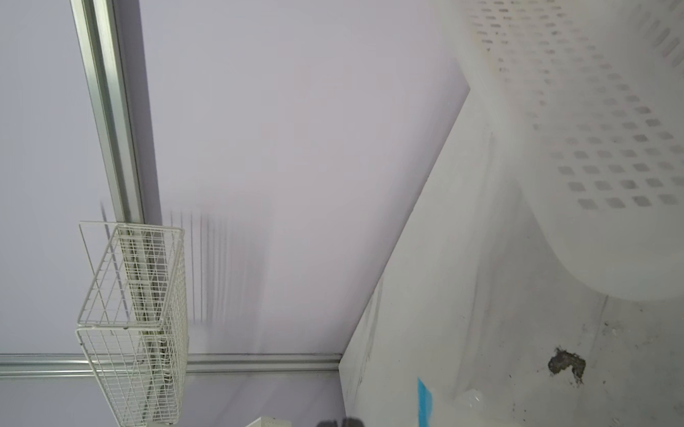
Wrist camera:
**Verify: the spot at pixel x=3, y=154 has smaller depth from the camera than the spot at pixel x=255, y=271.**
yes

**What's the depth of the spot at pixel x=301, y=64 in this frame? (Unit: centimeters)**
39.7 cm

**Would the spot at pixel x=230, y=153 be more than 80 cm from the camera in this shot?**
no

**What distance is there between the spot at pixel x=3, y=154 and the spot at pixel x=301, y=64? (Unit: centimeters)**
35.7 cm

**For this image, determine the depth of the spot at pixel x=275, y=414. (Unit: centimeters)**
70.5 cm

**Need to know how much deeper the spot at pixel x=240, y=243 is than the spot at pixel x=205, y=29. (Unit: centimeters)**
18.8 cm

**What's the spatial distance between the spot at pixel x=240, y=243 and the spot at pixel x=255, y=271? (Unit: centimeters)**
7.0 cm

